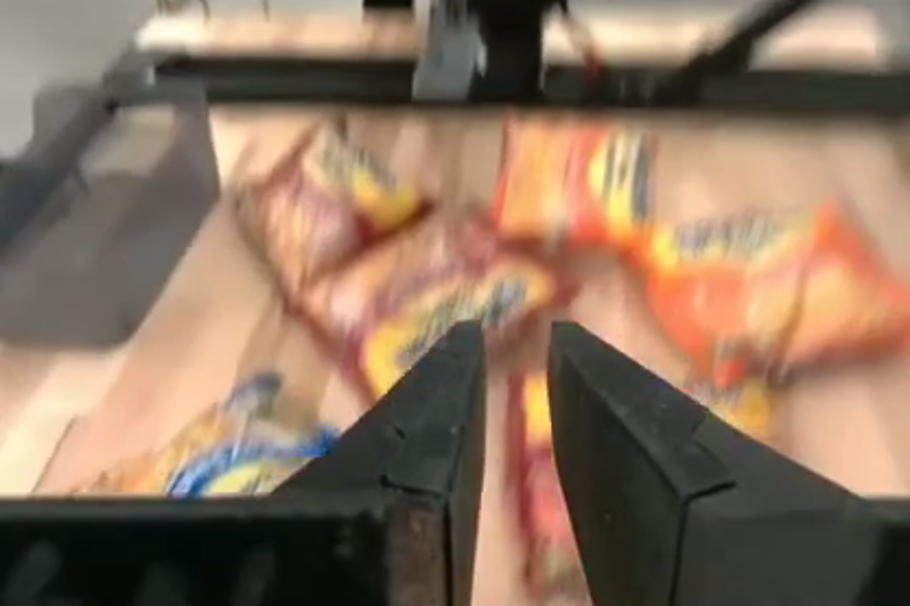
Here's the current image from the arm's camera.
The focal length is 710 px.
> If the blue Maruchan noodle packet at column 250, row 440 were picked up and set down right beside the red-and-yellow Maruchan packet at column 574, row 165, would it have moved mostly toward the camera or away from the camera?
away from the camera
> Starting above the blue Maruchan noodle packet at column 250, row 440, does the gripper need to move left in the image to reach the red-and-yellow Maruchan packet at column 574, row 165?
no
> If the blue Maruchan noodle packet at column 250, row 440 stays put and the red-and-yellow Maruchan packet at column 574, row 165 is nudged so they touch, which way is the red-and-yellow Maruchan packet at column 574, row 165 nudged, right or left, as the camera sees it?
left
